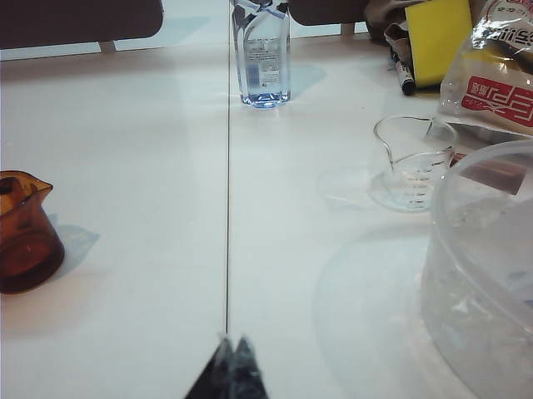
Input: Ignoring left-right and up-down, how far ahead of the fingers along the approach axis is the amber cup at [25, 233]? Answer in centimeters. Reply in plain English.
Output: In the pointing direction, the distance still to close between the jaws and the amber cup at [25, 233] is 12.5 centimetres.
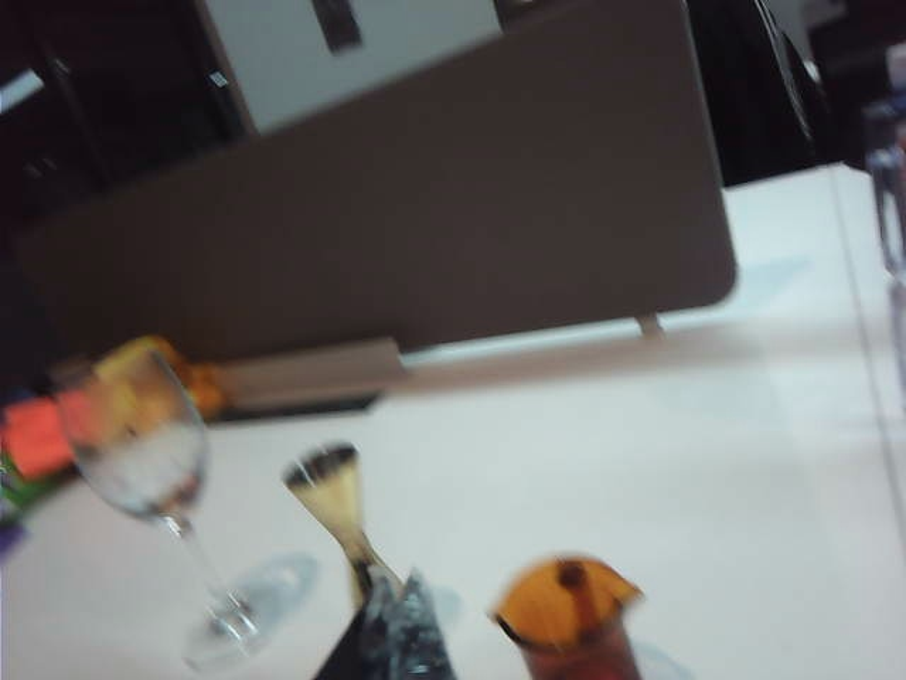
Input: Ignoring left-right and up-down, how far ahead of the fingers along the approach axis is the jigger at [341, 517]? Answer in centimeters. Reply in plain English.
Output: In the pointing direction, the distance still to close between the jaws and the jigger at [341, 517] is 19.4 centimetres.
